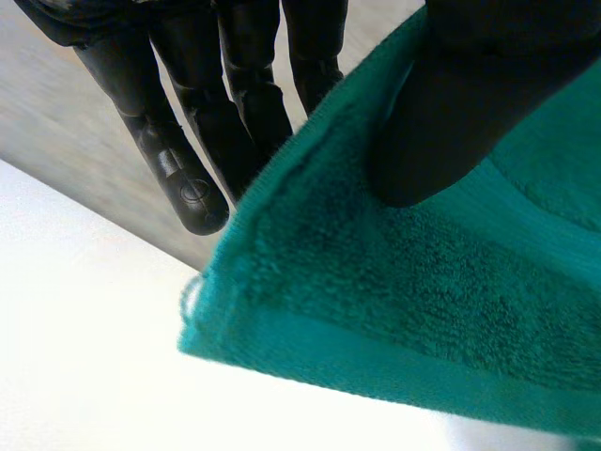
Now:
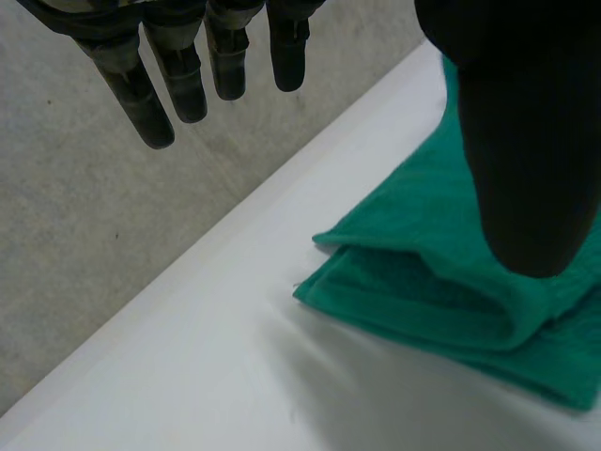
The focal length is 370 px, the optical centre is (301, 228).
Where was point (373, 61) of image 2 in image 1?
out of view
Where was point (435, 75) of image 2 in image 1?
out of view
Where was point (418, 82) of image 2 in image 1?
out of view
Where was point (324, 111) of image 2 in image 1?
out of view
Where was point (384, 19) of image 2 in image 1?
out of view
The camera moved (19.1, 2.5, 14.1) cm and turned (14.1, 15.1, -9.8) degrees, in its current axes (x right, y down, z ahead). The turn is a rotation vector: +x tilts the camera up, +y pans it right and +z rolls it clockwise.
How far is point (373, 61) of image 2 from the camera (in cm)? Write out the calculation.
Match in image 1: out of view, so can't triangulate
Depth ~ 79.4 cm
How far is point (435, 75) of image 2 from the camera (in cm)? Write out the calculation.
Match in image 1: out of view, so can't triangulate
Depth ~ 57.4 cm
